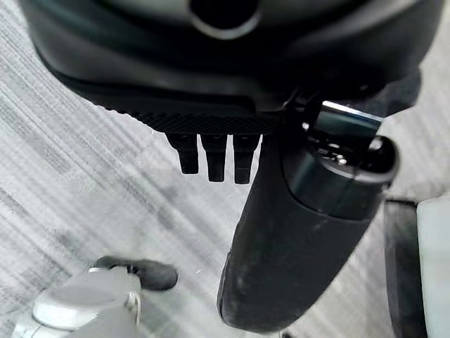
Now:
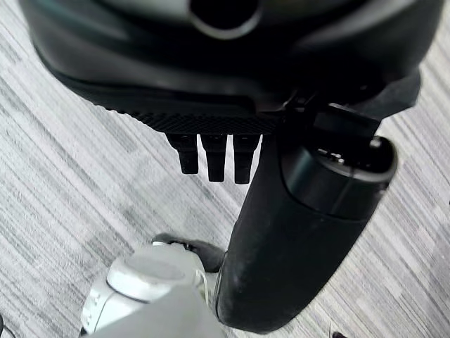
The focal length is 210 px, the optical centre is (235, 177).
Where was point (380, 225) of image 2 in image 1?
hidden
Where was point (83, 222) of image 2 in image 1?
[14, 252]
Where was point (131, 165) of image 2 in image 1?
[64, 186]
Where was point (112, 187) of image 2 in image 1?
[44, 212]
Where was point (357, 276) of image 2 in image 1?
hidden
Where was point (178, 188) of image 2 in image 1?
[119, 207]
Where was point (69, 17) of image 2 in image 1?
on the gripper
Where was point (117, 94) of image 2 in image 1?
on the gripper
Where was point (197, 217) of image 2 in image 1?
[143, 236]
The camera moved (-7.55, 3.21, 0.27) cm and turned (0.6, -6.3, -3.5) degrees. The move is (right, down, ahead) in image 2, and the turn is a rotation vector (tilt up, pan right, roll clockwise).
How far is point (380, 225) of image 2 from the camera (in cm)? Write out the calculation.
In image 1: hidden, so can't triangulate
Estimated depth ≈ 60.6 cm
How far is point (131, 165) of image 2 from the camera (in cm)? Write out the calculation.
In image 1: (64, 186)
Lens distortion: small
With the camera's turn undone = (64, 186) rotated by (-0.6, 6.3, 3.5) degrees = (99, 178)
Disparity in x = 99 − 131 = -32 px
Pixels from centre = 99 − 235 = -136 px
Depth = (focal length × move right − pixels from centre × move ahead) / disparity = (210 × (-7.55) − (-136) × 0.27) / (-32) = (-1585.5 − (-36.72)) / (-32) = -1548.78 / (-32) = 48.4 cm
